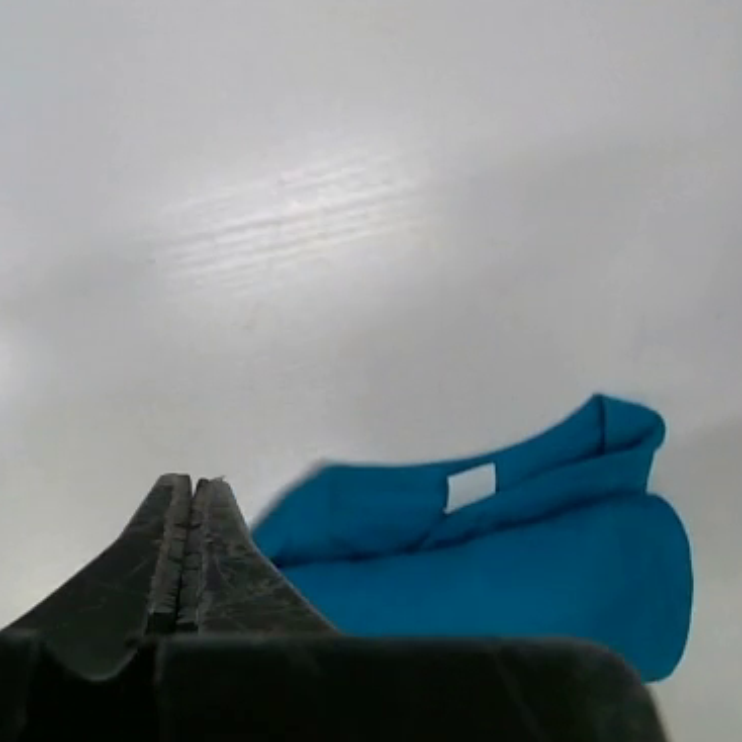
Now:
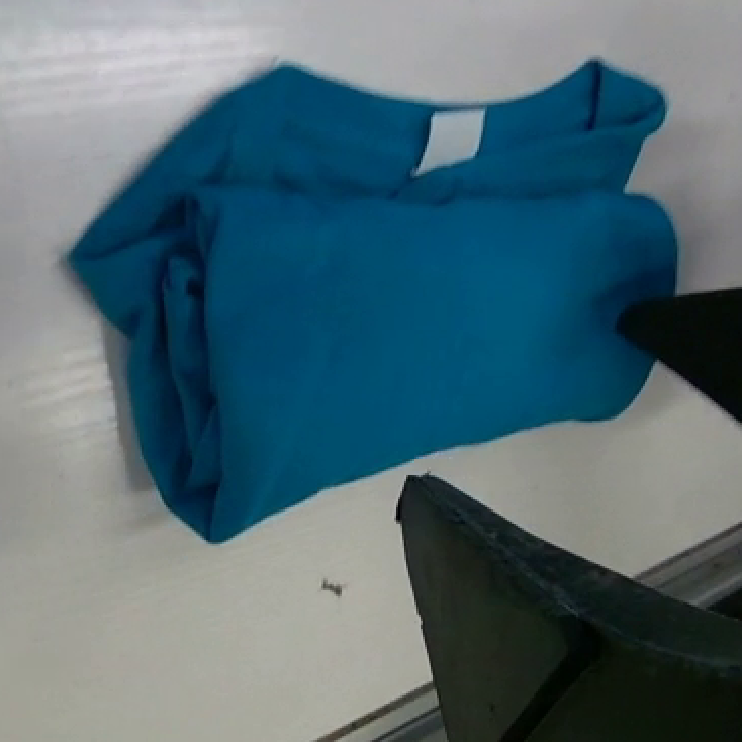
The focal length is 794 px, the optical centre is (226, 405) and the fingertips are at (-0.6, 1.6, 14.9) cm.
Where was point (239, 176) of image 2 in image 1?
[300, 550]
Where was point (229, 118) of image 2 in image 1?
[288, 513]
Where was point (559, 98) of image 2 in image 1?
[567, 430]
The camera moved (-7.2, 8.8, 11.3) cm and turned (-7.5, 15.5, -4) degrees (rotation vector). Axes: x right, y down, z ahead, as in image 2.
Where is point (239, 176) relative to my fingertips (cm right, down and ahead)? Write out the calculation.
In image 1: (300, 550)
Lens distortion: small
With the camera's turn undone = (300, 550) rotated by (7.5, -15.5, 4) degrees = (77, 442)
Disparity in y = 442 - 176 = 266 px
Pixels from centre = 442 - 405 = 37 px
Depth = (focal length * move down - pixels from centre * move ahead) / disparity = (794 * 8.8 - 37 * 11.3) / 266 = (6987.2 - 418.1) / 266 = 6569.1 / 266 = 24.7 cm
Right of the camera = (x - centre x) * depth / focal length = (239 - 226) * 24.7 / 794 = 0.4 cm
Down from the camera = (y - centre y) * depth / focal length = (176 - 405) * 24.7 / 794 = -7.1 cm
Offset = (right, down, depth) - fingertips = (0.4, -7.1, 24.7) - (-0.6, 1.6, 14.9) = (1.0, -8.7, 9.8) cm
Is that point where the fingertips would close? no
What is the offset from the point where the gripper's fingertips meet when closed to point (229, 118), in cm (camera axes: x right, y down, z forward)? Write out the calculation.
In image 1: (288, 513)
Lens distortion: small
With the camera's turn undone = (288, 513) rotated by (7.5, -15.5, 4) degrees = (67, 405)
Disparity in y = 405 - 118 = 287 px
Pixels from centre = 405 - 405 = 0 px
Depth = (focal length * move down - pixels from centre * move ahead) / disparity = (794 * 8.8 - 0 * 11.3) / 287 = (6987.2 - 0) / 287 = 6987.2 / 287 = 24.3 cm
Right of the camera = (x - centre x) * depth / focal length = (229 - 226) * 24.3 / 794 = 0.1 cm
Down from the camera = (y - centre y) * depth / focal length = (118 - 405) * 24.3 / 794 = -8.8 cm
Offset = (right, down, depth) - fingertips = (0.1, -8.8, 24.3) - (-0.6, 1.6, 14.9) = (0.7, -10.4, 9.4) cm
Is that point where the fingertips would close? no
